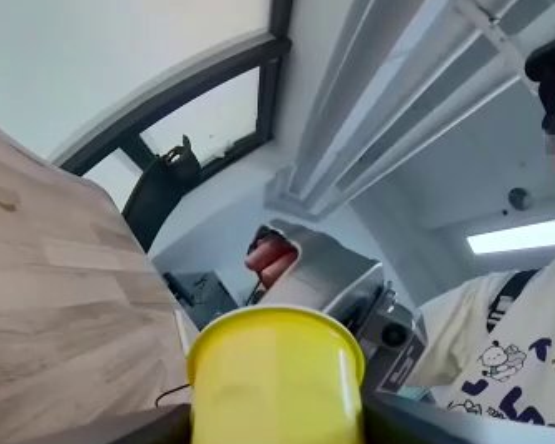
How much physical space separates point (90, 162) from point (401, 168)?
3.14 metres

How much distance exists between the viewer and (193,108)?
1217 mm

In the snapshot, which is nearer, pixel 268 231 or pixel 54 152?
pixel 268 231

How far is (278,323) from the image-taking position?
0.298ft

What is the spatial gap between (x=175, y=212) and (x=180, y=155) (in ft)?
2.89

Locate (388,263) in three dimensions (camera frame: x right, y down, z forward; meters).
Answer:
(1.363, 0.479, 2.902)

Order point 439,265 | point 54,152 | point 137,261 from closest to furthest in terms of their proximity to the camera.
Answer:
point 137,261 → point 54,152 → point 439,265

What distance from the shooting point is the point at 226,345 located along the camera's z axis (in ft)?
0.29

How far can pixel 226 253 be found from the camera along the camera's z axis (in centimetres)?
267.9

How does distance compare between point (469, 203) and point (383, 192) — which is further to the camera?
point (383, 192)

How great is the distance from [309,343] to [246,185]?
1861mm

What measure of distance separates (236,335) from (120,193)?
1.58 metres

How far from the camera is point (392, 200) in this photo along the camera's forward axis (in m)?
3.11

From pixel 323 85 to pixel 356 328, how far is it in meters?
1.28

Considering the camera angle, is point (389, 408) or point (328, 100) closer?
point (389, 408)

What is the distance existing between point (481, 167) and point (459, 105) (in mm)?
1705

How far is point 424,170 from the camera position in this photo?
2687mm

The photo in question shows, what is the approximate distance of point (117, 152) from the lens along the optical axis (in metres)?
1.08

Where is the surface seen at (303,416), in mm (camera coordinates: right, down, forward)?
(9, 65, 68)

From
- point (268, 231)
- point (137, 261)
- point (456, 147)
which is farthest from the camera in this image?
point (456, 147)

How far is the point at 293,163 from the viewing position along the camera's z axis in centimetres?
202.0

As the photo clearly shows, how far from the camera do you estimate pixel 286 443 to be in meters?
0.06

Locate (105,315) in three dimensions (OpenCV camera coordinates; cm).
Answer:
(-30.3, 15.3, 36.3)
